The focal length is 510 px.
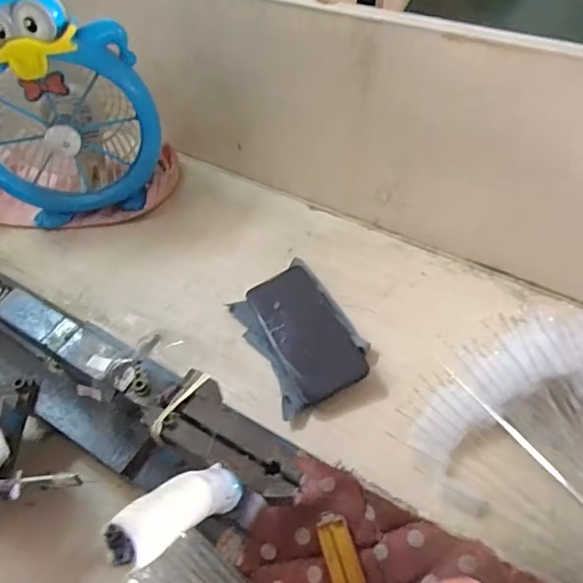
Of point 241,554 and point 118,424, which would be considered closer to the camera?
point 241,554

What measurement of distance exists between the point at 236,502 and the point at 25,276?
499mm

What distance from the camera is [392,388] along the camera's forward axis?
21.24 inches

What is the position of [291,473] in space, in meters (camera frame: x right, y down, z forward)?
(0.000, 0.116, 0.330)

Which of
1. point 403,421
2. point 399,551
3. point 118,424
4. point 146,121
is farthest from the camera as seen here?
point 146,121

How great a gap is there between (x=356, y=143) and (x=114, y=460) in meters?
0.426

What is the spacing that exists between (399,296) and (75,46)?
0.460m

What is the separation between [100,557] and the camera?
0.464m

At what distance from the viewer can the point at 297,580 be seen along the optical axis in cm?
39.6

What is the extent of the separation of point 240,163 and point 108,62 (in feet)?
0.722

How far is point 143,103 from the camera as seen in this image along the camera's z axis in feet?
1.983

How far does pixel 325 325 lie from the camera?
56.4 centimetres

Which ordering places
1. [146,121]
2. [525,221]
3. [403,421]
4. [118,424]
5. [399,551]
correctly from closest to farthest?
[399,551] → [118,424] → [403,421] → [525,221] → [146,121]

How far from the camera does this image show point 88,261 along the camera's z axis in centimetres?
65.9

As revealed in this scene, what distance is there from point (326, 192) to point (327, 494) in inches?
15.18

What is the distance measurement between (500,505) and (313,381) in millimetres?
202

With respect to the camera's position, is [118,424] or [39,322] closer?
[39,322]

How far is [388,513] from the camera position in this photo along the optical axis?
0.410 metres

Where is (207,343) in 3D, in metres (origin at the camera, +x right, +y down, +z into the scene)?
(-0.097, 0.059, 0.583)

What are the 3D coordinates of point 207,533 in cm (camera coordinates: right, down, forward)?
(-6.9, 19.8, 42.5)

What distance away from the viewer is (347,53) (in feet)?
1.677

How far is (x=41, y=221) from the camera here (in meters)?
0.689

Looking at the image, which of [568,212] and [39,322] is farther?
[568,212]
